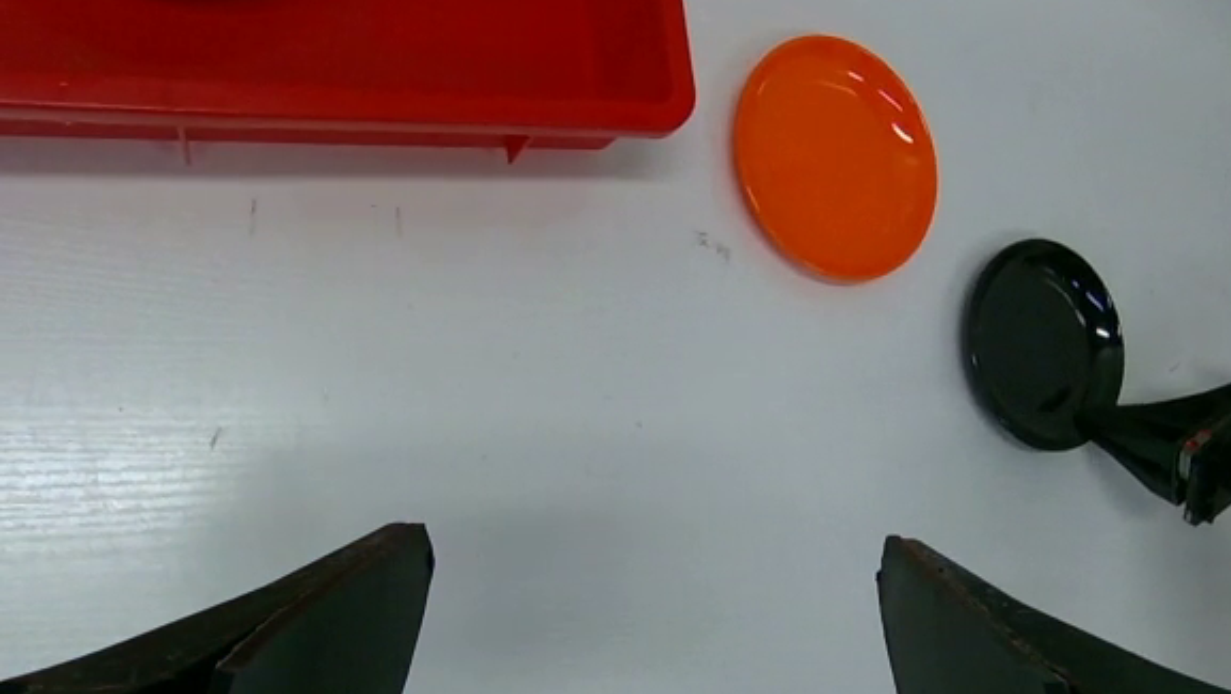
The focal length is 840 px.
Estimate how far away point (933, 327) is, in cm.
55.9
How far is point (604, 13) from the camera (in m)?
0.43
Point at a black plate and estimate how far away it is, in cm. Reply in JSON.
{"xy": [1042, 340], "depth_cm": 59.7}
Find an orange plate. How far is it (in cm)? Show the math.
Position in the image: (835, 156)
Edges: (835, 37), (835, 280)
Size in pixels = 280 - 37 = 243 px
True size: about 15.1 cm
Distance from the camera = focal length * true size / size in pixels = 840 * 15.1 / 243 = 52.2 cm
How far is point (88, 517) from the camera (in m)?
0.34
